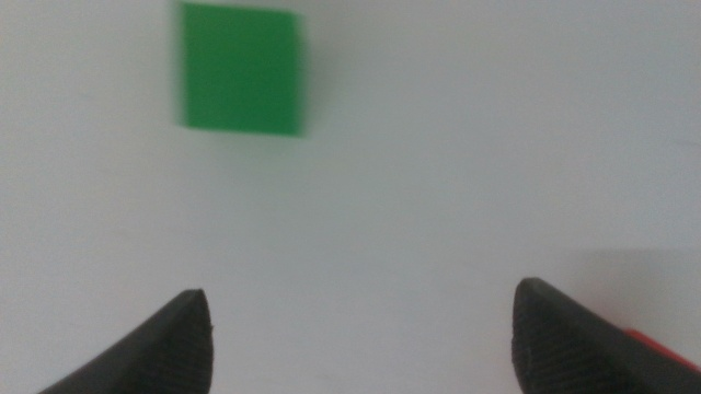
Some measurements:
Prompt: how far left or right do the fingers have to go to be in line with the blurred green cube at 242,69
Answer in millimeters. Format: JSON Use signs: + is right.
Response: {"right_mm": -48}

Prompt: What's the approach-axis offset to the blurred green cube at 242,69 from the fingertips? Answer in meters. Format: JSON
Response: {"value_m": 0.111}

